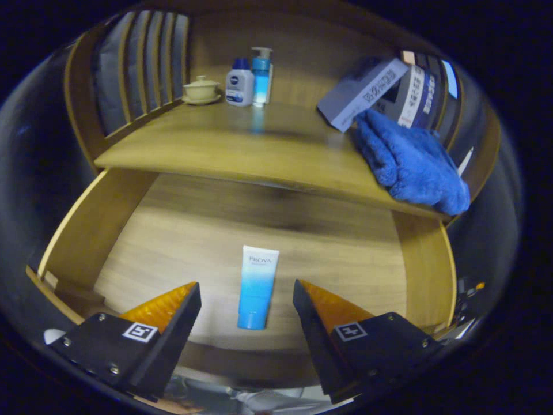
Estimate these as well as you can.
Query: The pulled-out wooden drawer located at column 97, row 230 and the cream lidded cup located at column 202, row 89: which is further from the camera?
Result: The cream lidded cup.
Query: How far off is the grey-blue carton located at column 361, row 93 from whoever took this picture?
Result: Approx. 248 millimeters.
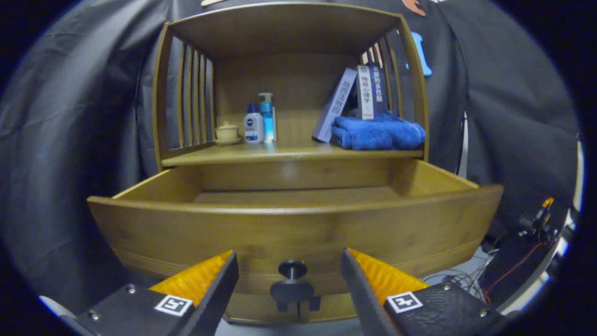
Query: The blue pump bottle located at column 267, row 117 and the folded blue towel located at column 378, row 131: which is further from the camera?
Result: The blue pump bottle.
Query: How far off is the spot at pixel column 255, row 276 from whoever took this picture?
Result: Approx. 161 millimeters.
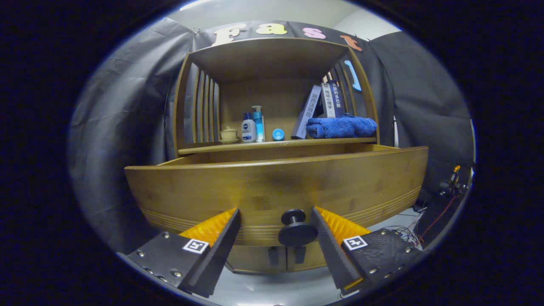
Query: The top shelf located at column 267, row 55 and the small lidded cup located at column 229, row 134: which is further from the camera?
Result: The small lidded cup.
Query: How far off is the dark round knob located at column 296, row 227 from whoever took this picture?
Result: Approx. 110 millimeters.
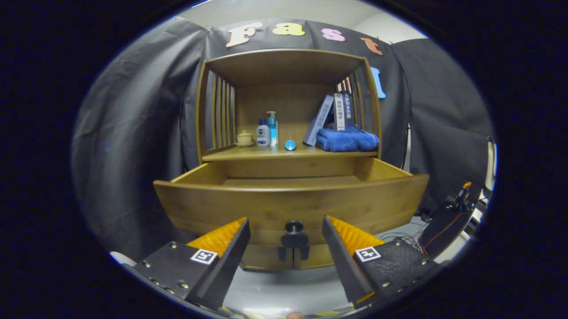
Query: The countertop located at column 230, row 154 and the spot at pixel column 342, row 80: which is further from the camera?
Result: The spot at pixel column 342, row 80.
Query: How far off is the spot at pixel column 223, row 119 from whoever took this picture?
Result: Approx. 532 millimeters.
